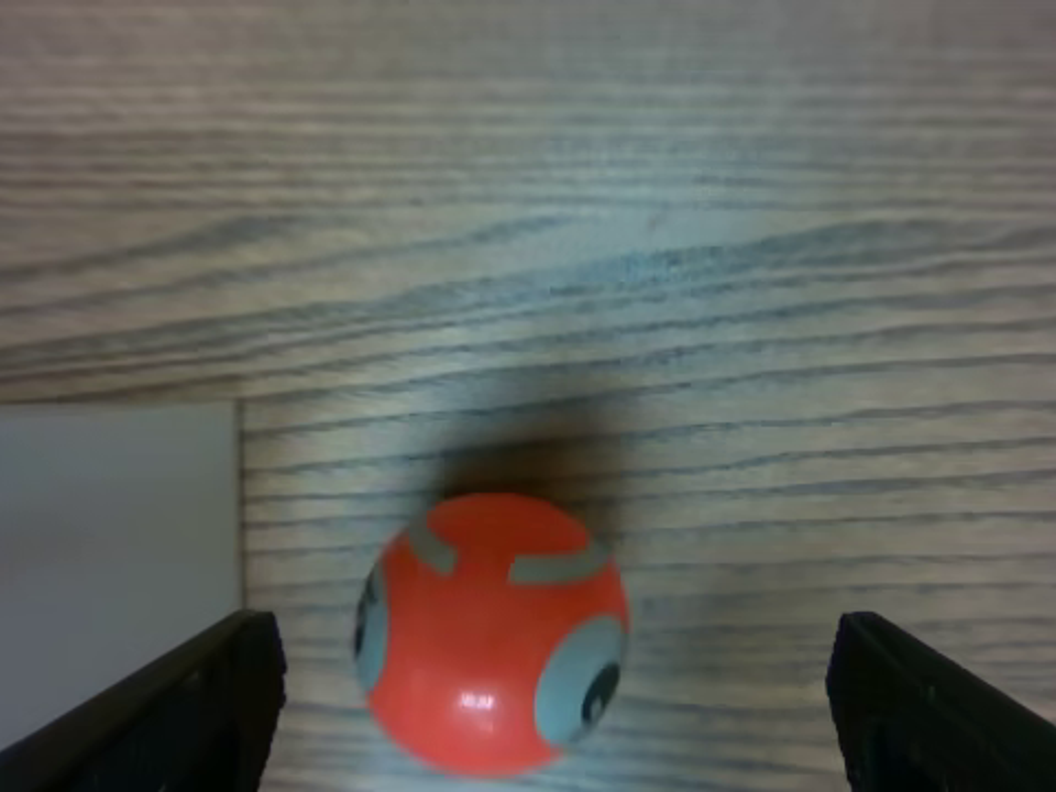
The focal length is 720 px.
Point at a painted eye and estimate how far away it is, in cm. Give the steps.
Location: (577, 685)
Opposite edges: (549, 739), (610, 617)
Size in pixels = sqrt((610 - 549)^2 + (739 - 617)^2) = 136 px
True size: about 2.5 cm
Distance = focal length * true size / size in pixels = 720 * 2.5 / 136 = 13.2 cm
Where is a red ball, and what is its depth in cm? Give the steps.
Location: (493, 603)
Opposite edges: (355, 635), (625, 635)
Size in pixels = 625 - 355 = 270 px
True size: about 5.3 cm
Distance = focal length * true size / size in pixels = 720 * 5.3 / 270 = 14.1 cm
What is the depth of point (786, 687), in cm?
18.6
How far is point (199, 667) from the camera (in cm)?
7.6
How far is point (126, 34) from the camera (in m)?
0.189
